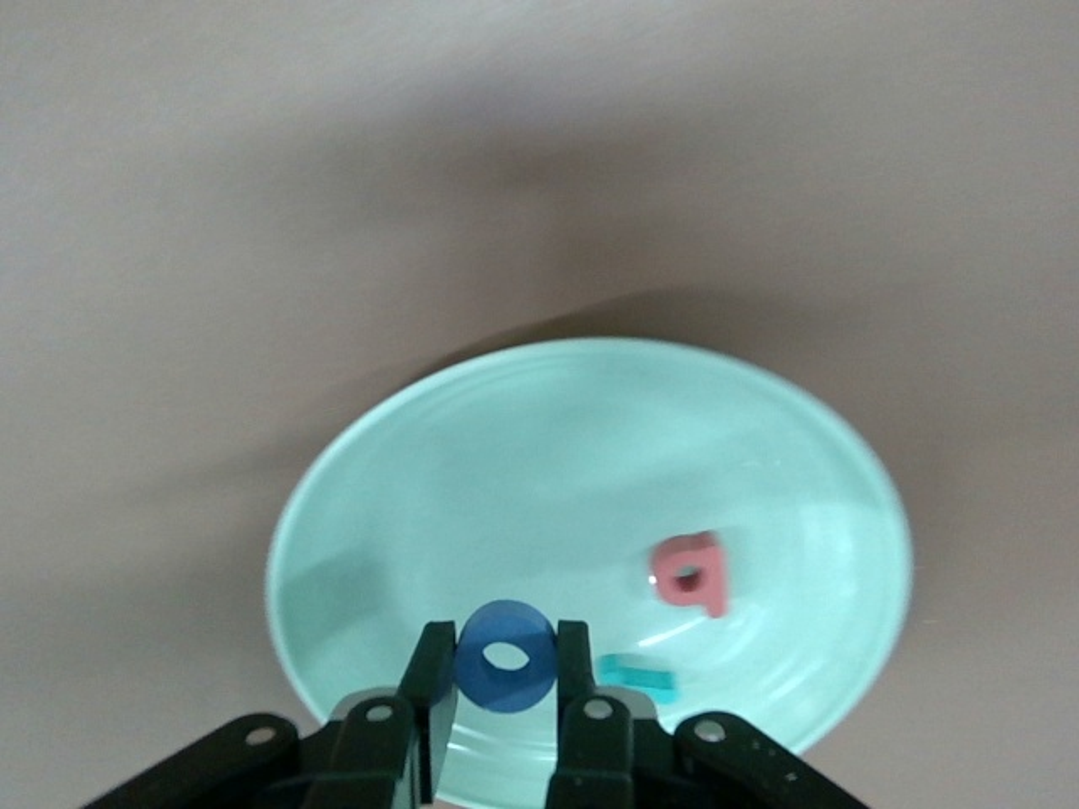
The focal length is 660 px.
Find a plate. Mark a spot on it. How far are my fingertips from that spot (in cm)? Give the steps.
Where the fingertips would meet: pixel (503, 659), depth ≈ 16.4 cm
Plate: pixel (526, 472), depth ≈ 19.6 cm
Ahead = object depth - fingertip depth = 19.6 - 16.4 = 3.2 cm
Right of the fingertips ≈ 0.5 cm
Down from the fingertips ≈ -4.4 cm
Total distance = √(ahead² + right² + down²) = √(3.2² + 0.5² + (-4.4)²) = 5.5 cm
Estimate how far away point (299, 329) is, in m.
0.181
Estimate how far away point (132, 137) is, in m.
0.158
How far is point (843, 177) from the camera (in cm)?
16.8
